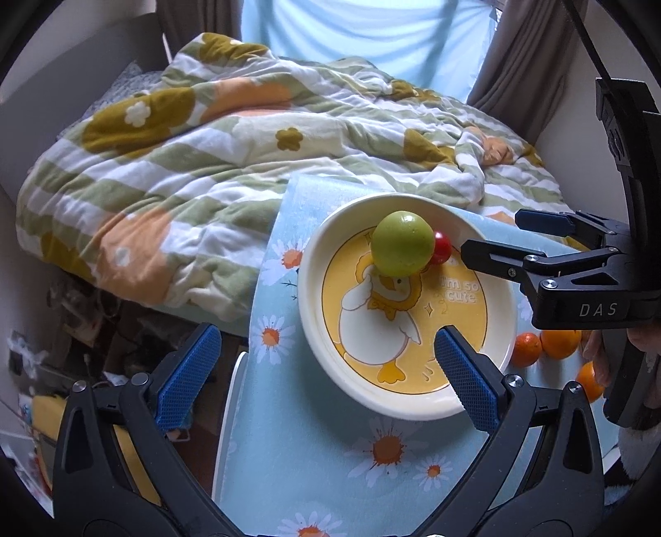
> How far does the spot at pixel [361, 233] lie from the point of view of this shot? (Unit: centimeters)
23.9
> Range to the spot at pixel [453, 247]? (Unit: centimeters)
24.6
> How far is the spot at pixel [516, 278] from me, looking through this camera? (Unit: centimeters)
10.2
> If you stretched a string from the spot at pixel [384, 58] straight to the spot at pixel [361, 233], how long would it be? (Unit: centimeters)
132.2
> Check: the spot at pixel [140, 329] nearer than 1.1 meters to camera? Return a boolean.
true
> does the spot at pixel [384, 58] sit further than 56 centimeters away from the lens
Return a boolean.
true
